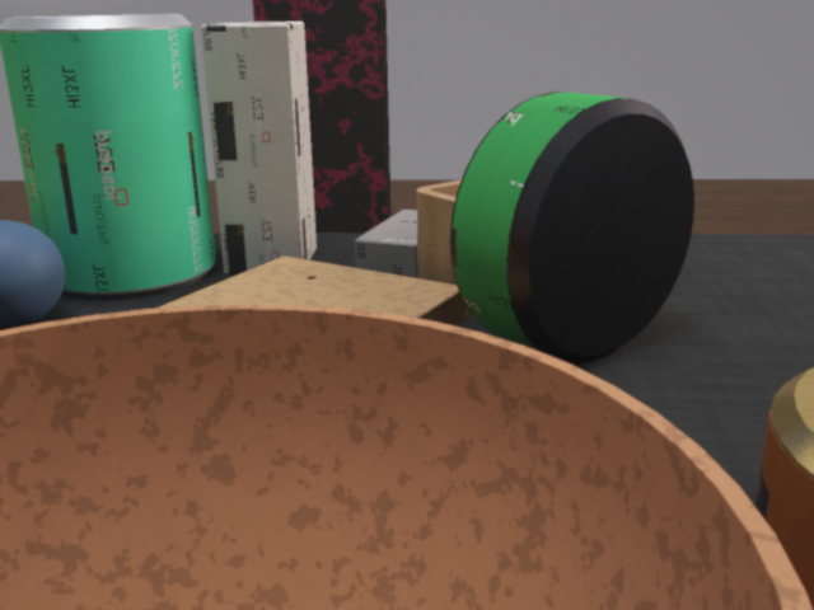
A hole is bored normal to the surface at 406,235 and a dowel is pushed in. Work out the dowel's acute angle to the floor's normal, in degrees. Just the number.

0

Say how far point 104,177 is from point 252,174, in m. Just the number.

0.061

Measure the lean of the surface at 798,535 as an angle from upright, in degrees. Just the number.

0

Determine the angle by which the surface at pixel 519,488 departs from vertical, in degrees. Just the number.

16

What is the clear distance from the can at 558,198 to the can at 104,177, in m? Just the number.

0.132

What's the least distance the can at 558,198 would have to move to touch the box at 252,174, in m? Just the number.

0.112

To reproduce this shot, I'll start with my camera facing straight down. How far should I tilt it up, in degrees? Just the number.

70

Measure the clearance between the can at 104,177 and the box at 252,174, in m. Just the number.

0.005

